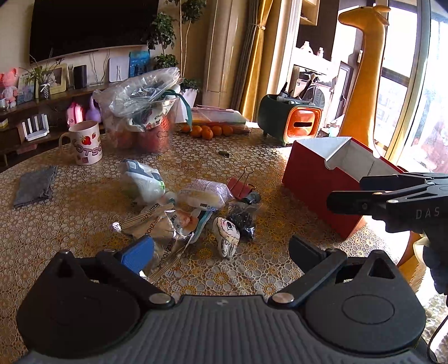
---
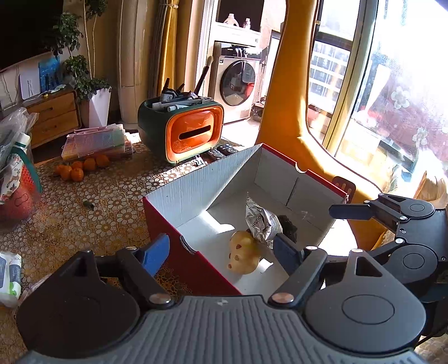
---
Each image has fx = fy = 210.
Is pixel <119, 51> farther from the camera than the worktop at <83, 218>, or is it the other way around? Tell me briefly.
I think pixel <119, 51>.
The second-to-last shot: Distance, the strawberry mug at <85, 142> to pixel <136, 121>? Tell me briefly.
Just about 13.7 cm.
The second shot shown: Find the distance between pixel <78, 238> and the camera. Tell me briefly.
Its depth is about 31.9 cm.
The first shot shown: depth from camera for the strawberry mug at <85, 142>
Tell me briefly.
The strawberry mug at <85, 142> sits about 41.4 cm away.
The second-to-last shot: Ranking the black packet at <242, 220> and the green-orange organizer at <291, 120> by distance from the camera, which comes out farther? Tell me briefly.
The green-orange organizer lies farther out.
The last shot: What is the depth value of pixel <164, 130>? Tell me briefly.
Its depth is about 43.3 cm.
